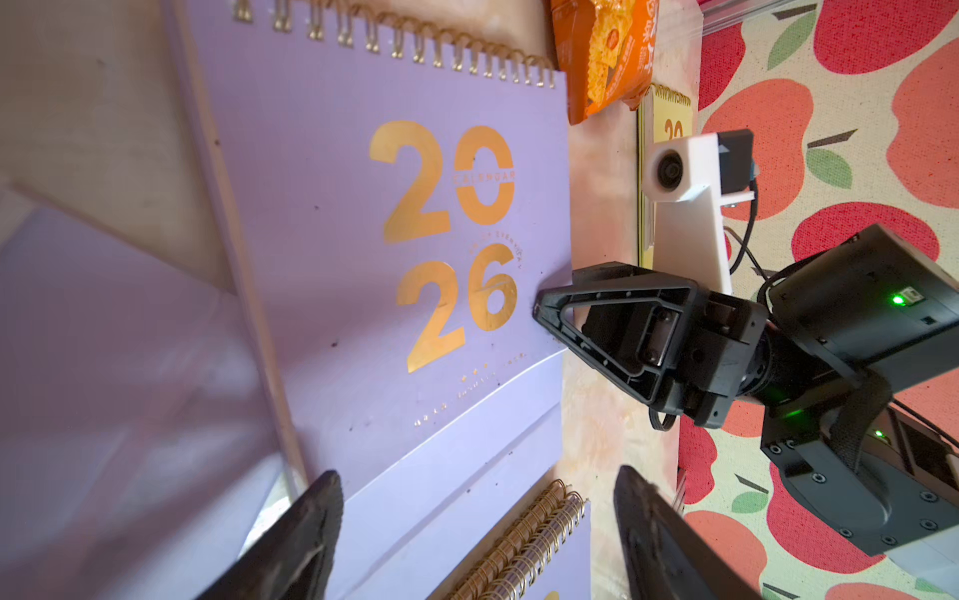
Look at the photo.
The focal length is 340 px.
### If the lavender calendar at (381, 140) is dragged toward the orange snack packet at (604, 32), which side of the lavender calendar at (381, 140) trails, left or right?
left

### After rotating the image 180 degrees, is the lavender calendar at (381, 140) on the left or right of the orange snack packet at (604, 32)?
right

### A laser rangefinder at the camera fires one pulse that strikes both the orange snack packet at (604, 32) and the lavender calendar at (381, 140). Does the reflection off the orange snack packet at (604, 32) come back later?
yes

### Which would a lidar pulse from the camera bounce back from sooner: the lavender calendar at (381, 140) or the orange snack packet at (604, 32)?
the lavender calendar

